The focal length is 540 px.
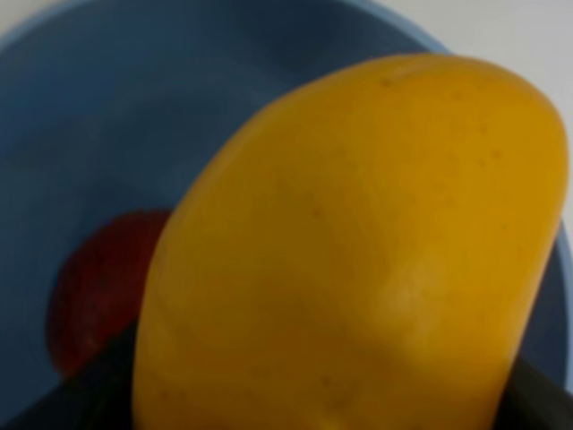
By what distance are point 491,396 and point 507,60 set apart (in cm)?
19.8

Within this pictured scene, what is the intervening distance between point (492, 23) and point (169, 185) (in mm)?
160

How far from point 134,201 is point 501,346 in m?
0.164

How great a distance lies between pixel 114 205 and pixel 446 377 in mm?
169

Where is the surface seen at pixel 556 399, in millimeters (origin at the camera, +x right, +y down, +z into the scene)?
(41, 28, 85)

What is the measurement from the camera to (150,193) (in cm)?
21.8

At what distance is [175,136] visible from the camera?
0.707 feet

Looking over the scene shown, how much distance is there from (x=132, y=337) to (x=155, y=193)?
11.4 cm

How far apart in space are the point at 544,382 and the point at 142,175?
16.7cm

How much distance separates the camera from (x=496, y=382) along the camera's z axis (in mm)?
88

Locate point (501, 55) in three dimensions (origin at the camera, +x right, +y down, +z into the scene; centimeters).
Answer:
(9.5, -7.2, 24.6)

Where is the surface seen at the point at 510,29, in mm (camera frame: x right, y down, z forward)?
(99, -84, 247)

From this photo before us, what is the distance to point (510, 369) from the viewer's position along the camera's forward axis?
0.095 meters

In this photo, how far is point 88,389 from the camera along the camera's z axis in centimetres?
9.2

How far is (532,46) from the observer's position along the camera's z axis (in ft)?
0.805

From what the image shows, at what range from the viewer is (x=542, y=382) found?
0.292 feet

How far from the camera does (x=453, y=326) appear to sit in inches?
3.01

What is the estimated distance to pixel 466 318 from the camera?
7.8 centimetres
